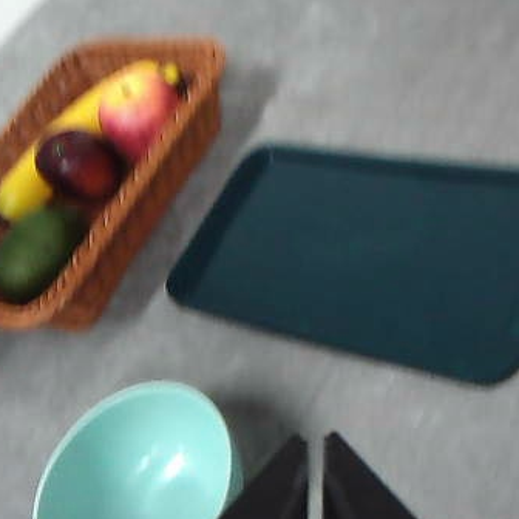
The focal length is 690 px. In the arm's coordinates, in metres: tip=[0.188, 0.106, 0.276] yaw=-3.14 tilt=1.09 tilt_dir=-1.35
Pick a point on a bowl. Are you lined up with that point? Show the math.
Bowl: pixel (133, 491)
Going straight down, the gripper lands: below the image
Error right in the image ≈ -0.211 m
Error up in the image ≈ 0.113 m
Image right, in the arm's axes = (cos(yaw), sin(yaw)) = (cos(-3.14), sin(-3.14)) = (-1.000, -0.002)
Image up, in the arm's axes = (-sin(yaw), cos(yaw)) = (0.002, -1.000)
Move = error right × image right + error up × image up = -0.211 × (-1.000, -0.002) + 0.113 × (0.002, -1.000) = (0.211, -0.113) m
Goal = tip + move = (0.188, 0.106) + (0.211, -0.113) = (0.399, -0.007) m
Distance to move = √(0.211² + (-0.113)²) = 0.239 m
Lined up (within 0.02 m)? 0.239 ≥ 0.02, so no
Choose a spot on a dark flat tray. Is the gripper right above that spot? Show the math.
Dark flat tray: pixel (385, 252)
Going straight down, the gripper lands: below the image
Error right in the image ≈ -0.046 m
Error up in the image ≈ 0.261 m
Image right, in the arm's axes = (cos(yaw), sin(yaw)) = (cos(-3.14), sin(-3.14)) = (-1.000, -0.002)
Image up, in the arm's axes = (-sin(yaw), cos(yaw)) = (0.002, -1.000)
Move = error right × image right + error up × image up = -0.046 × (-1.000, -0.002) + 0.261 × (0.002, -1.000) = (0.047, -0.261) m
Goal = tip + move = (0.188, 0.106) + (0.047, -0.261) = (0.235, -0.155) m
Distance to move = √(0.047² + (-0.261)²) = 0.265 m
Lined up (within 0.02 m)? 0.265 ≥ 0.02, so no
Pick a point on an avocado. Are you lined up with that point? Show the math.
Avocado: pixel (39, 249)
Going straight down, the gripper lands: below the image
Error right in the image ≈ -0.287 m
Error up in the image ≈ 0.286 m
Image right, in the arm's axes = (cos(yaw), sin(yaw)) = (cos(-3.14), sin(-3.14)) = (-1.000, -0.002)
Image up, in the arm's axes = (-sin(yaw), cos(yaw)) = (0.002, -1.000)
Move = error right × image right + error up × image up = -0.287 × (-1.000, -0.002) + 0.286 × (0.002, -1.000) = (0.288, -0.285) m
Goal = tip + move = (0.188, 0.106) + (0.288, -0.285) = (0.476, -0.179) m
Distance to move = √(0.288² + (-0.285)²) = 0.405 m
Lined up (within 0.02 m)? 0.405 ≥ 0.02, so no
